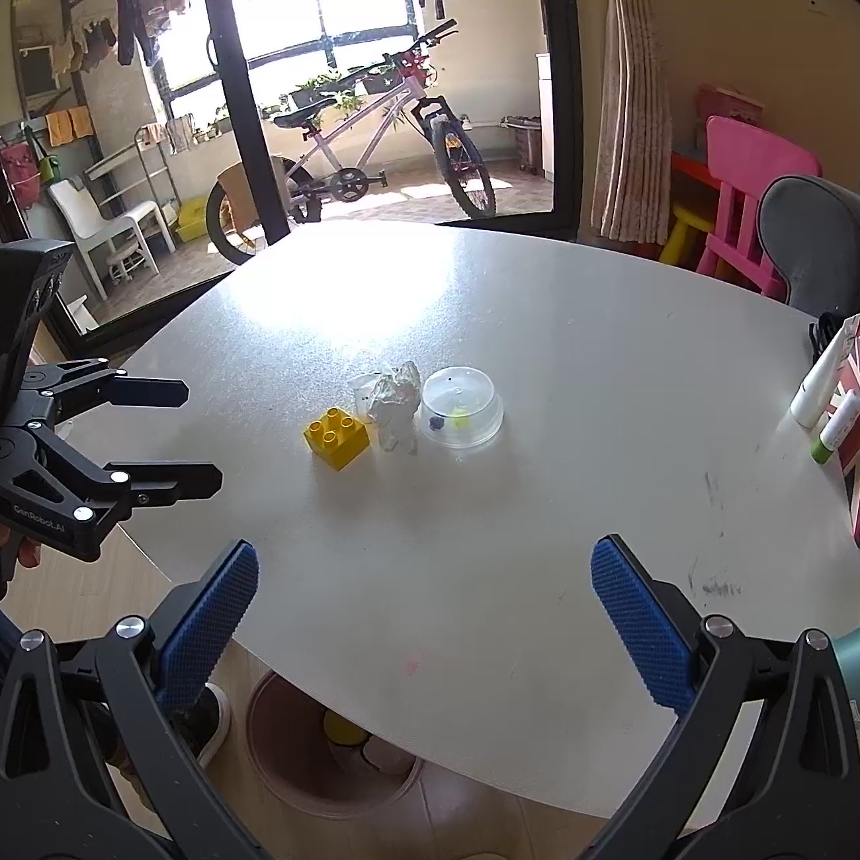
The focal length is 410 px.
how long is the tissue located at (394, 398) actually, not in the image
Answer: Approximately 5.7 cm
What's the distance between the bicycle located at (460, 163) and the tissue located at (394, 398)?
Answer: Approximately 158.0 cm
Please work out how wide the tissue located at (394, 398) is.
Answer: Approximately 3.4 cm
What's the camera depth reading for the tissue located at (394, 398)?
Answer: Approximately 26.0 cm
